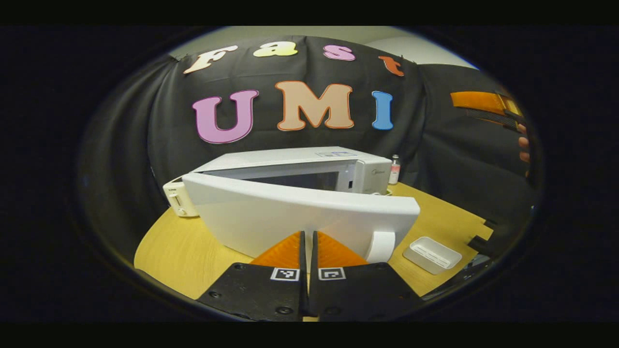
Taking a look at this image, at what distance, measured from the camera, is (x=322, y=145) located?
72.7 cm

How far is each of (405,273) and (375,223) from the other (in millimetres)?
247

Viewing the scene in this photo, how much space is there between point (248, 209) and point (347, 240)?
125 mm

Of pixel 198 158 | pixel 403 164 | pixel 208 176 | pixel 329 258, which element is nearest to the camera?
pixel 329 258

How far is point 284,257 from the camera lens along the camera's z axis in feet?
0.317

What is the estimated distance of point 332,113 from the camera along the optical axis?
67.3 centimetres

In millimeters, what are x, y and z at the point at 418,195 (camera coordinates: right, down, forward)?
(521, 94, 611)

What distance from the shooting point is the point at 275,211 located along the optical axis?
0.162 m

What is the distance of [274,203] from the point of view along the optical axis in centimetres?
15.5

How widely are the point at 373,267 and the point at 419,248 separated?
1.170 feet

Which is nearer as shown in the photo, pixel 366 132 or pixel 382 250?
pixel 382 250

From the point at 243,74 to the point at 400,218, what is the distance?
2.578ft

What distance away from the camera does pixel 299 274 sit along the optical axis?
0.071m

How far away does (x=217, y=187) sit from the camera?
0.171 metres

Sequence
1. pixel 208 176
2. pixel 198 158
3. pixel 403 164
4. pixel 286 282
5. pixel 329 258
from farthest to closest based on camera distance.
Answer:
pixel 403 164 > pixel 198 158 > pixel 208 176 > pixel 329 258 > pixel 286 282

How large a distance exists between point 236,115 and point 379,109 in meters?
0.720

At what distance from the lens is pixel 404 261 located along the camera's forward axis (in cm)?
26.1

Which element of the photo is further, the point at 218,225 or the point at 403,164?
the point at 403,164

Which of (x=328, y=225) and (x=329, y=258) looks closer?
(x=329, y=258)

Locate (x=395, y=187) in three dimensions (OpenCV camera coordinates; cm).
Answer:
(44.0, 5.8, 71.1)

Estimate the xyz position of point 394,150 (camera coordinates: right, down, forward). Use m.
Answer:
(0.487, -0.182, 0.781)

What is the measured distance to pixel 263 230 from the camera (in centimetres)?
19.2

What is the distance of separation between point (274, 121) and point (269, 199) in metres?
0.581
